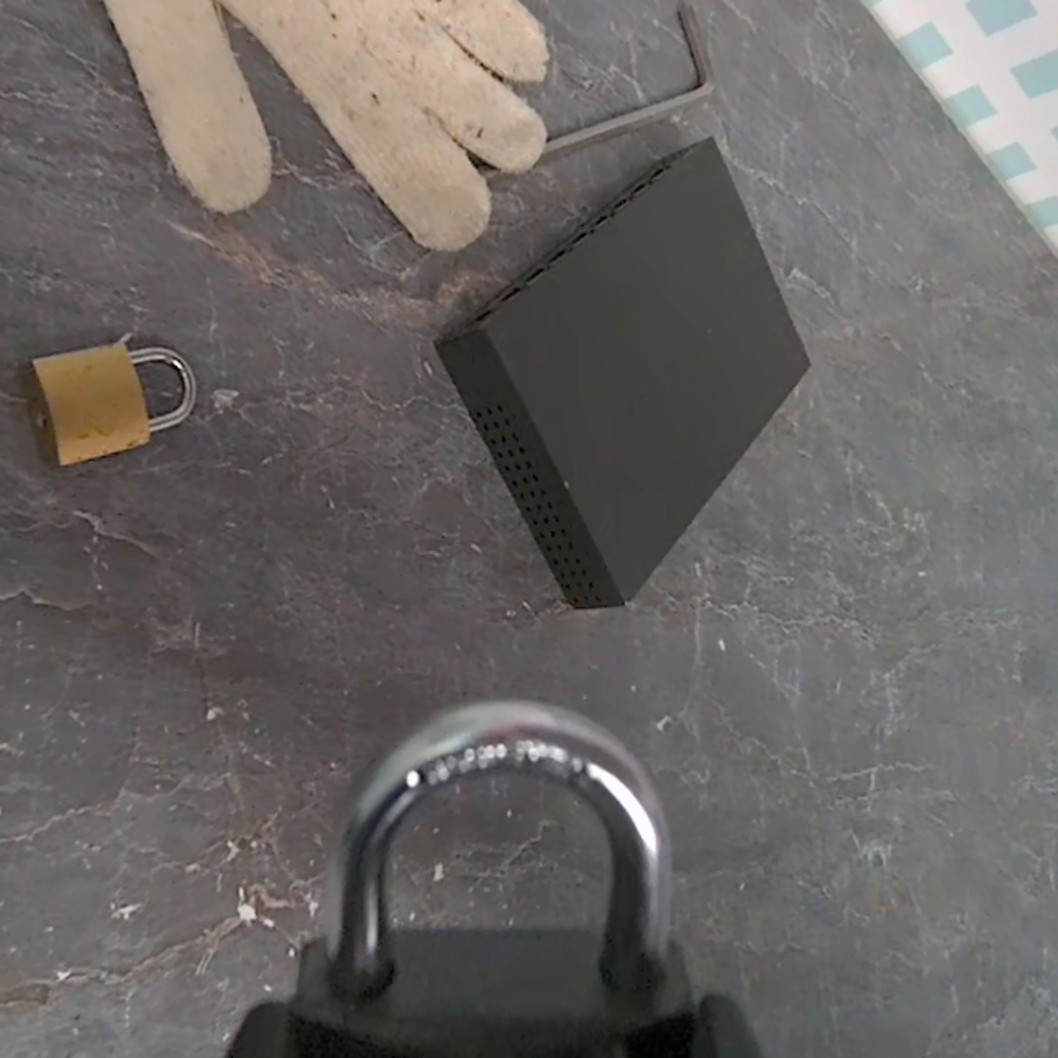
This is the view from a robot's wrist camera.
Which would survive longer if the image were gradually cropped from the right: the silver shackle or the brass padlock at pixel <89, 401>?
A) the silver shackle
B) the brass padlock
B)
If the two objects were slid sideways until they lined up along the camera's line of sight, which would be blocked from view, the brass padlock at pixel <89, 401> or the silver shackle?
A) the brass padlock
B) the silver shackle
A)
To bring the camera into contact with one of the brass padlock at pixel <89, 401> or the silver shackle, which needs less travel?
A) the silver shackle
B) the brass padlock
A)
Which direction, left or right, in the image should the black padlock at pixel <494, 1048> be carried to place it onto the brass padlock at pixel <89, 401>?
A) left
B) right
A)
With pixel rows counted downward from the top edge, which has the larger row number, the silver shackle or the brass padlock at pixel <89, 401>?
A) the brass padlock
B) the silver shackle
B)
